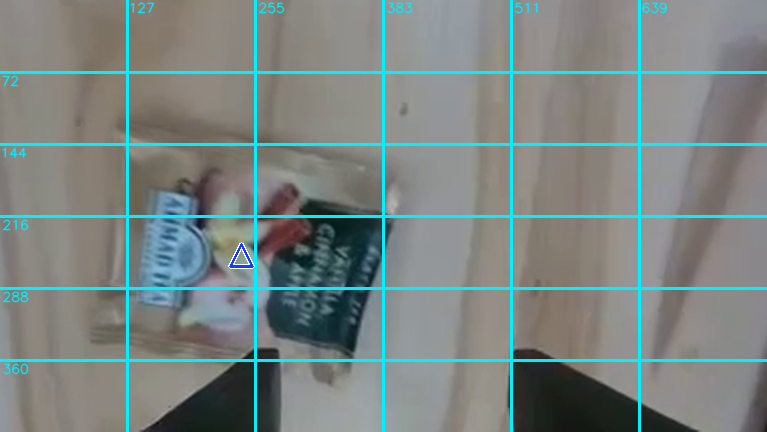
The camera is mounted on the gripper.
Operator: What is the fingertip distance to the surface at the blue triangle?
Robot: 80 mm
